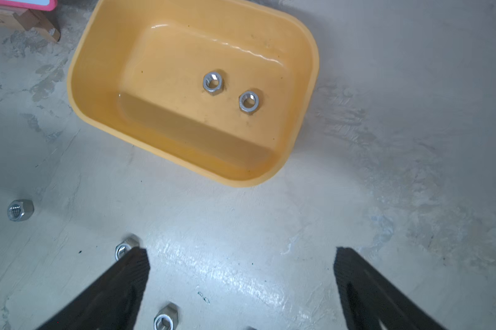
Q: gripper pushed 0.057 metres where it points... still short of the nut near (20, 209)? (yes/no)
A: Yes.
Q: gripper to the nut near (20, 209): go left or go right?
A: Looks like left.
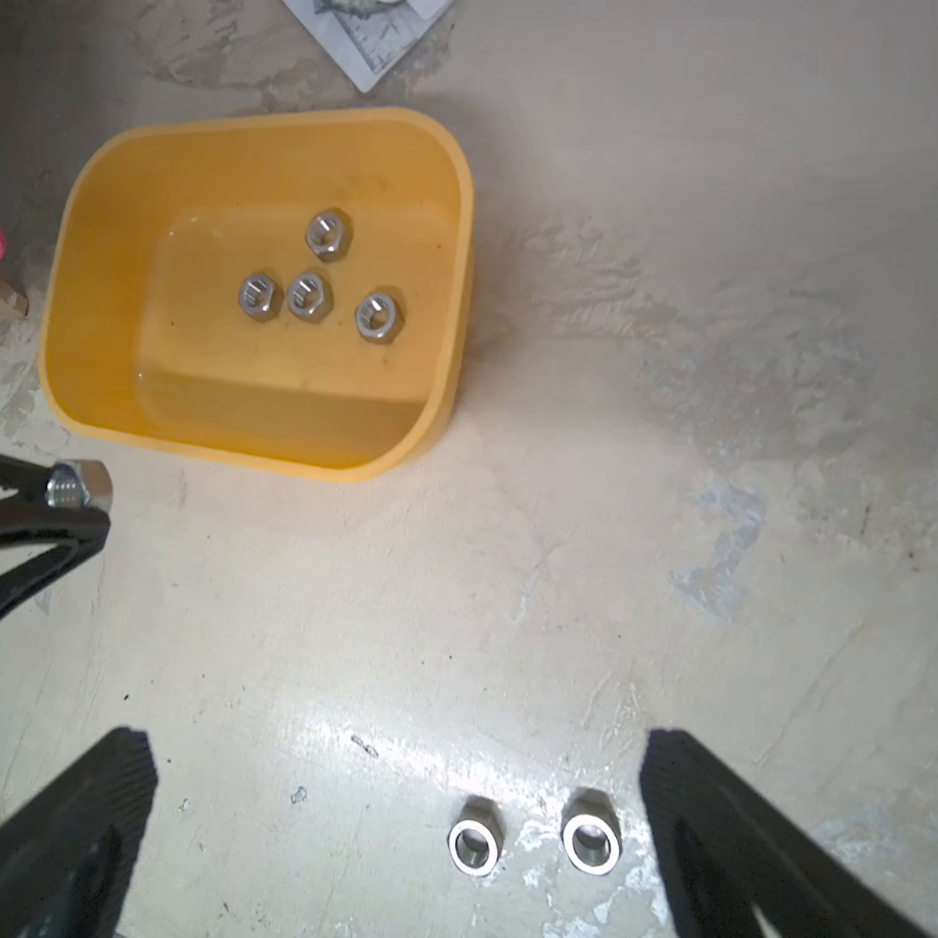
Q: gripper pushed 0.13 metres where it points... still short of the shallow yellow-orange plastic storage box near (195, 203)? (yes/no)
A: Yes.
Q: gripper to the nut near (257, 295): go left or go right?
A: Looks like left.
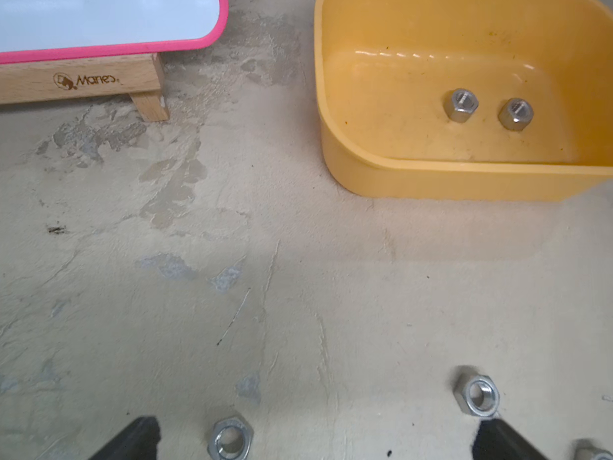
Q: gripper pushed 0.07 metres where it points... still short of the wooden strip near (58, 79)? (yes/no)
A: Yes.
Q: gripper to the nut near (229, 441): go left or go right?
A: Looks like left.
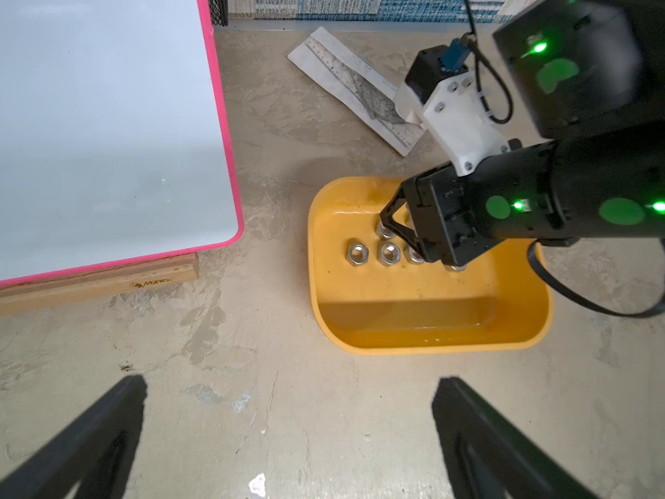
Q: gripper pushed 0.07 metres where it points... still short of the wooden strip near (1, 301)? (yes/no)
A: Yes.
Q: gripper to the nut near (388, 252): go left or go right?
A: Looks like right.
